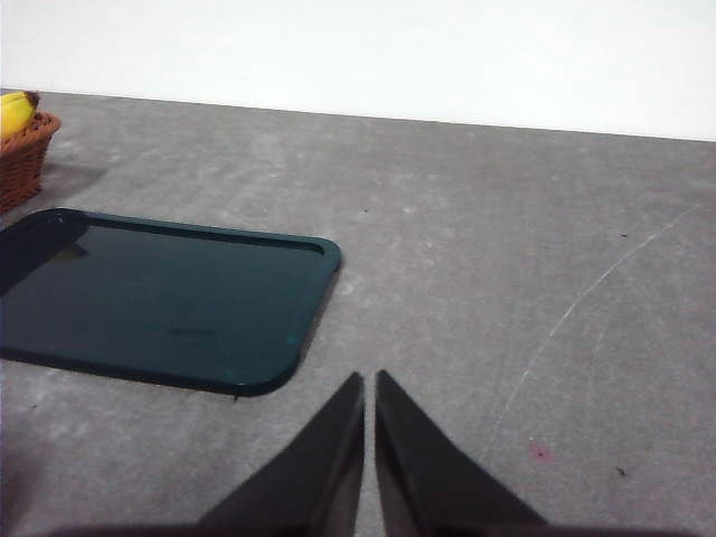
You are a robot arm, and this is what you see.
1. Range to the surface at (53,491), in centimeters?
22.4cm.
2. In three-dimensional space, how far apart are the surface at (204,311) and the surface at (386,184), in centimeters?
25.4cm.
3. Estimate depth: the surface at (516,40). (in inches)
24.9in.
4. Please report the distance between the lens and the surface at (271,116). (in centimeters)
70.2cm.
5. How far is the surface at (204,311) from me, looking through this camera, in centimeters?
32.7cm.
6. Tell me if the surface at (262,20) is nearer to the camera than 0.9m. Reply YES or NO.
YES.
